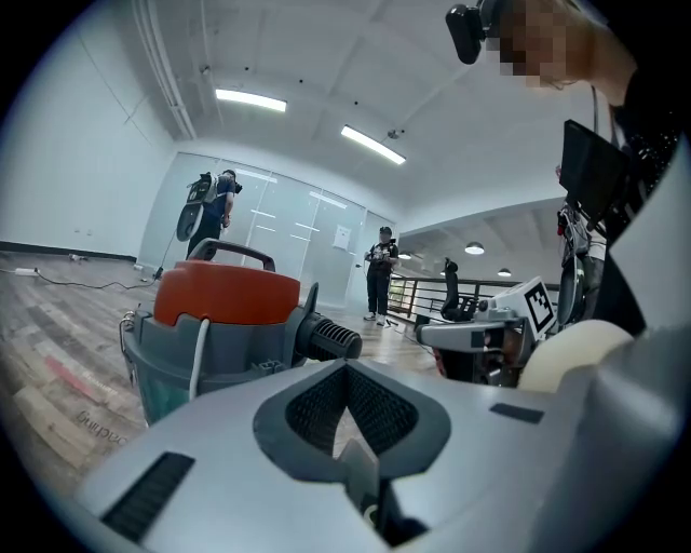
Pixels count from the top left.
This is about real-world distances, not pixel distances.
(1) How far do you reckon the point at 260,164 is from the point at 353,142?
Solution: 2089 millimetres
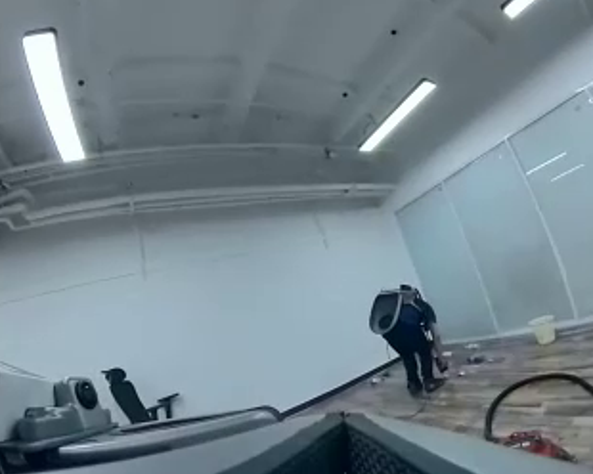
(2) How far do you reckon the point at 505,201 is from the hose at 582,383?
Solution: 2505 millimetres
